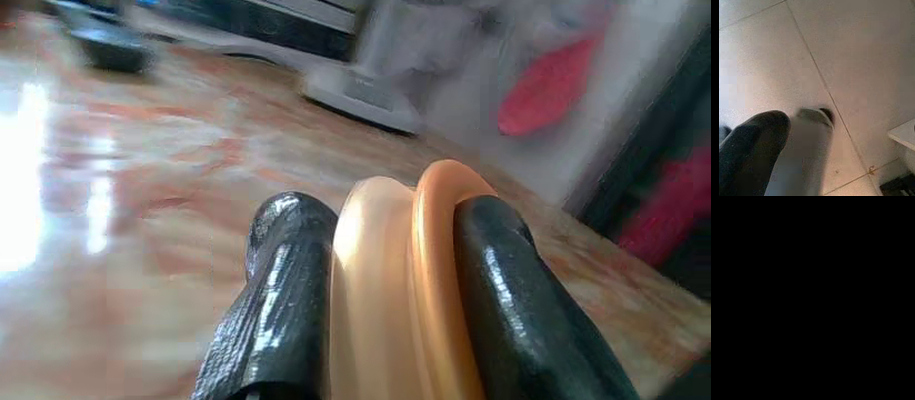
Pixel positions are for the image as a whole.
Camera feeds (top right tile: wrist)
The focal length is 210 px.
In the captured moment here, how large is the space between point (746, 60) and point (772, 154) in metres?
0.597

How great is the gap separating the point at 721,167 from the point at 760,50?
61.3 centimetres

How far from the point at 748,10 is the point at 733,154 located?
0.667 metres

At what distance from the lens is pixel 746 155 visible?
0.216 ft

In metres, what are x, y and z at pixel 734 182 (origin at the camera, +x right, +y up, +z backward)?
(-0.023, -0.024, -0.060)

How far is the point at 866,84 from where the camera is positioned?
0.613 metres

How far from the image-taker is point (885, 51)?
613 millimetres

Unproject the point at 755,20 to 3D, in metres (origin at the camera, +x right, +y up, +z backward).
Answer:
(-0.183, 0.234, -0.639)

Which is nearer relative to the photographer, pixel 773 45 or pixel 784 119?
pixel 784 119

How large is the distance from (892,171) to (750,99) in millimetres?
484

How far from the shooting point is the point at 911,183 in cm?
53.4

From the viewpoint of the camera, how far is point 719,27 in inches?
25.48

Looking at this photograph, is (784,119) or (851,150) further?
(851,150)

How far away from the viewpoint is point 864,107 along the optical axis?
2.012ft

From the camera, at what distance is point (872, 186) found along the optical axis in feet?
2.022

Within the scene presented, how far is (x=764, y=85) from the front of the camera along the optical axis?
0.632 meters
